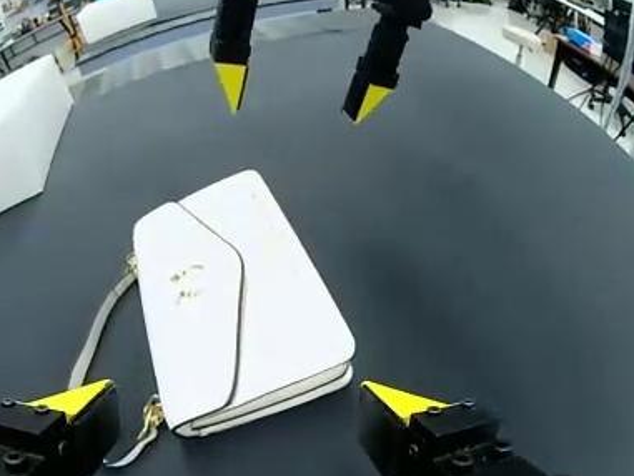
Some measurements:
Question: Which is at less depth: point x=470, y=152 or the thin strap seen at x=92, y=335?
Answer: thin strap seen at x=92, y=335

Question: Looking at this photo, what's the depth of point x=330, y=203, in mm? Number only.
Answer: 385

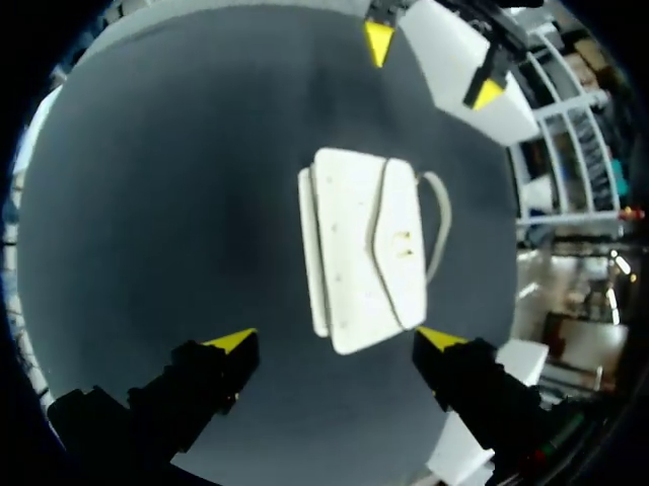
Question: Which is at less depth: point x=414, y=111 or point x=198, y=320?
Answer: point x=198, y=320

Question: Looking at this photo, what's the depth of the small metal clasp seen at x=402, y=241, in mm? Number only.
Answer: 221

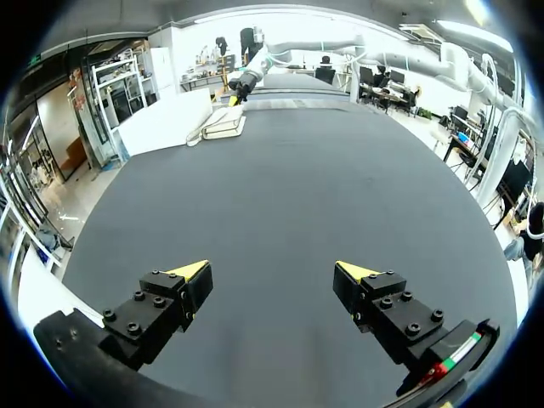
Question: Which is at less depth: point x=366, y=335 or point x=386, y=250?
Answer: point x=366, y=335

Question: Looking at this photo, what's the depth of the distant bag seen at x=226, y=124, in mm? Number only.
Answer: 589

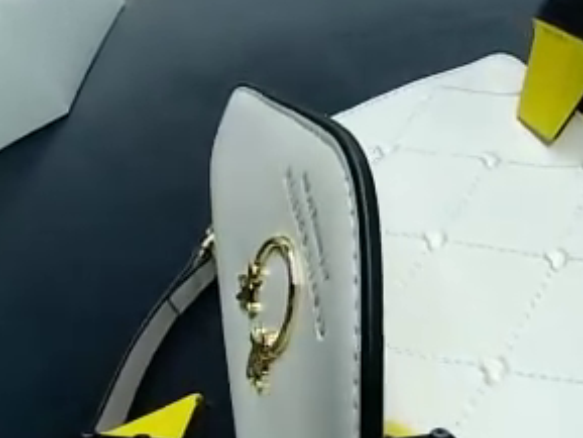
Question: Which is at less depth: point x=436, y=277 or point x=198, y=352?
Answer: point x=436, y=277

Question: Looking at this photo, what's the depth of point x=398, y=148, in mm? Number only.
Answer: 166

